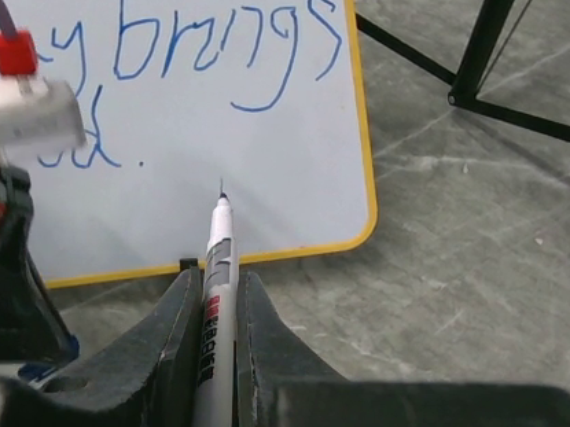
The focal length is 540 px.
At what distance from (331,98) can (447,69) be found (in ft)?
0.451

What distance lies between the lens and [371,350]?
1.242ft

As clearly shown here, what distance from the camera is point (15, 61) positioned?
248 mm

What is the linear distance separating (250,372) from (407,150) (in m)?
0.394

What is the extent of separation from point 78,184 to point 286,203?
0.481 ft

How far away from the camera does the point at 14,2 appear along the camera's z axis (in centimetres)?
35.2

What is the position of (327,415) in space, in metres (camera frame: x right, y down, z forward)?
(0.003, 0.012, 0.033)

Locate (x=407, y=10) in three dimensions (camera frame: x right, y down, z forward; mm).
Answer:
(116, -194, 528)

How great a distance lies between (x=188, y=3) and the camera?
1.162 ft

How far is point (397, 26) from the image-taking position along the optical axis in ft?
1.701

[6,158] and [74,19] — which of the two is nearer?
[6,158]

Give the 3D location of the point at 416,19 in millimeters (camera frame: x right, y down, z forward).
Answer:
(124, -183, 522)

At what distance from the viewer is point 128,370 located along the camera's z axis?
81 millimetres

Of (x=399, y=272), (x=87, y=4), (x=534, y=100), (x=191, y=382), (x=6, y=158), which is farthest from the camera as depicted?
(x=534, y=100)

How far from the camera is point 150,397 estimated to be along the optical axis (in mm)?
71

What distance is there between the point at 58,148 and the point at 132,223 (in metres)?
0.139

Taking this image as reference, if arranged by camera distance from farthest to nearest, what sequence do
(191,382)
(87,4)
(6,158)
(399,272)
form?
(399,272)
(87,4)
(6,158)
(191,382)

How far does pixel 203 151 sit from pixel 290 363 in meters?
0.294

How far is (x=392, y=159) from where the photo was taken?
0.451 meters

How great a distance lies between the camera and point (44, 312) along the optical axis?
0.976ft

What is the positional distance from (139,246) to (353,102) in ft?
0.586

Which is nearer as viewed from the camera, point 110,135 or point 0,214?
point 0,214

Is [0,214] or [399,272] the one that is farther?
[399,272]
